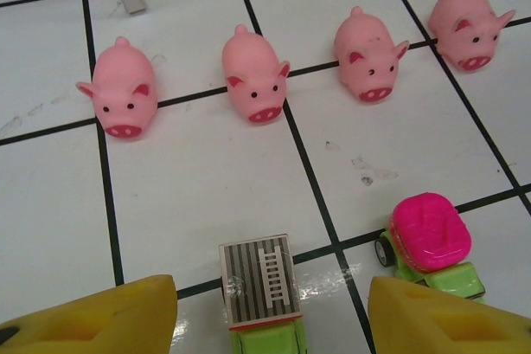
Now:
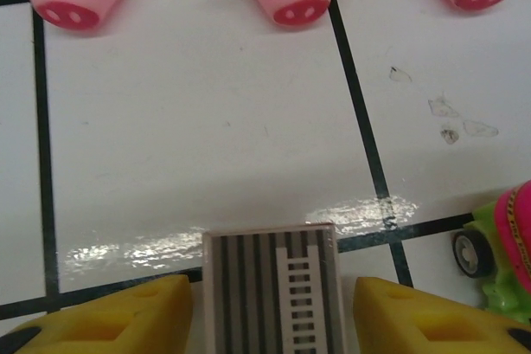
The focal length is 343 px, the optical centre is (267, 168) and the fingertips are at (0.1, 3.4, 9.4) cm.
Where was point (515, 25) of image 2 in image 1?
[400, 108]
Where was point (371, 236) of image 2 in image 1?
[323, 249]
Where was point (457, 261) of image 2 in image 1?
[378, 259]
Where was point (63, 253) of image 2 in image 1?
[127, 278]
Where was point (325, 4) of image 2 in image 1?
[279, 108]
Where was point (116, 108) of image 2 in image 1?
[154, 184]
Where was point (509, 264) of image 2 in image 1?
[400, 253]
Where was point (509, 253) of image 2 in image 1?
[397, 245]
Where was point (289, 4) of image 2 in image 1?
[257, 112]
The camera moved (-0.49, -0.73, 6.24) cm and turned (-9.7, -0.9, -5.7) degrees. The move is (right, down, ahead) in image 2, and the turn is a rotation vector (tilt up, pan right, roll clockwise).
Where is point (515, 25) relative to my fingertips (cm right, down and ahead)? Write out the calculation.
Same point in image 1: (400, 108)
Lens distortion: small
Without the rotation = (400, 108) rotated by (9.7, 0.9, 5.7) degrees = (421, 60)
Shift in x = 421 - 515 = -94 px
Pixels from centre = 421 - 267 = 154 px
Depth = (focal length · move right - pixels from centre · move ahead) / shift = (343 · (-0.49) - 154 · 6.24) / (-94) = (-168.07 - 960.96) / (-94) = -1129.03 / (-94) = 12.0 cm
Right of the camera ≈ 8.8 cm
Down from the camera ≈ -5.1 cm
From the fingertips = (right, down, depth) - fingertips = (8.8, -5.1, 12.0) - (0.1, 3.4, 9.4) = (8.7, -8.5, 2.6) cm
Between the fingers? no
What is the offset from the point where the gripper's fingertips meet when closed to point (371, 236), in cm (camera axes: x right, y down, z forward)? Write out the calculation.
Same point in image 1: (323, 249)
Lens distortion: small
Without the rotation = (323, 249) rotated by (9.7, 0.9, 5.7) degrees = (322, 195)
Shift in x = 322 - 371 = -49 px
Pixels from centre = 322 - 267 = 55 px
Depth = (focal length · move right - pixels from centre · move ahead) / shift = (343 · (-0.49) - 55 · 6.24) / (-49) = (-168.07 - 343.2) / (-49) = -511.27 / (-49) = 10.4 cm
Right of the camera = (x - centre x) · depth / focal length = (371 - 267) · 10.4 / 343 = 3.2 cm
Down from the camera = (y - centre y) · depth / focal length = (236 - 168) · 10.4 / 343 = 2.1 cm
From the fingertips = (right, down, depth) - fingertips = (3.2, 2.1, 10.4) - (0.1, 3.4, 9.4) = (3.1, -1.3, 1.0) cm
Between the fingers? no
